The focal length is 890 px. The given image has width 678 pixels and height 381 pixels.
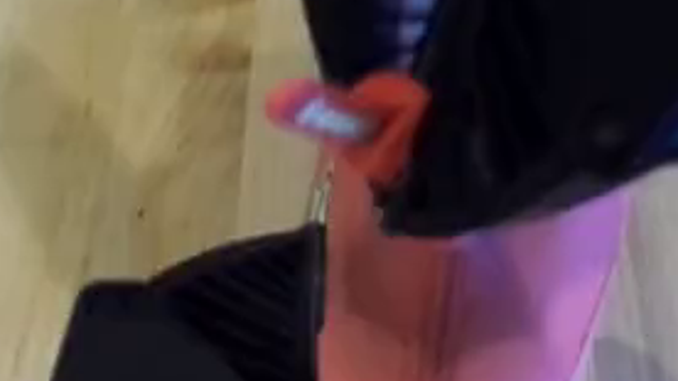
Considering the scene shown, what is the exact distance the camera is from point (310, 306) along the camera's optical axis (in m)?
0.133

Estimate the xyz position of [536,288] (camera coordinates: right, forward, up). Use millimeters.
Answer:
(45, 206, -22)

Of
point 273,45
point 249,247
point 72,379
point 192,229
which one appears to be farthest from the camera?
point 273,45

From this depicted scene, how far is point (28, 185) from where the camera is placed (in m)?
0.303

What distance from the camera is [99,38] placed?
33.8 cm

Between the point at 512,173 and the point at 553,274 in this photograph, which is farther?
the point at 553,274

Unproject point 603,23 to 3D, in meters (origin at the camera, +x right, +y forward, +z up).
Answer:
(0.038, 0.128, 0.024)

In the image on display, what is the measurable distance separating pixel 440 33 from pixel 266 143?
0.156 metres

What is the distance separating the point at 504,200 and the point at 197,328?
6.3 centimetres

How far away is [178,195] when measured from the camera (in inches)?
11.97

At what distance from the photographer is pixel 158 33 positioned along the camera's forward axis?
341mm

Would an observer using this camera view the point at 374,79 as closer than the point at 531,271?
Yes

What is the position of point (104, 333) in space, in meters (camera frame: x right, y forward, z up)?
(-0.031, 0.119, -0.019)

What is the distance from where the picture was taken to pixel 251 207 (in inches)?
11.91

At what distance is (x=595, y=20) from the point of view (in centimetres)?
12.9

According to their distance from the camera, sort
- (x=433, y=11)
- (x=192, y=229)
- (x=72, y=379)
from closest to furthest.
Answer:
(x=72, y=379)
(x=433, y=11)
(x=192, y=229)

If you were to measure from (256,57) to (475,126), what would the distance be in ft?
0.613

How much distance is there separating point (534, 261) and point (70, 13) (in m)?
0.222

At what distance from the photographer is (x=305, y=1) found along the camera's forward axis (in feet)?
0.583

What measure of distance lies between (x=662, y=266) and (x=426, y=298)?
0.440 ft

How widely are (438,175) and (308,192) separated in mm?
136

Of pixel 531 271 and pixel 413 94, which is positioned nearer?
pixel 413 94

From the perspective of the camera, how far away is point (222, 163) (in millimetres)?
311
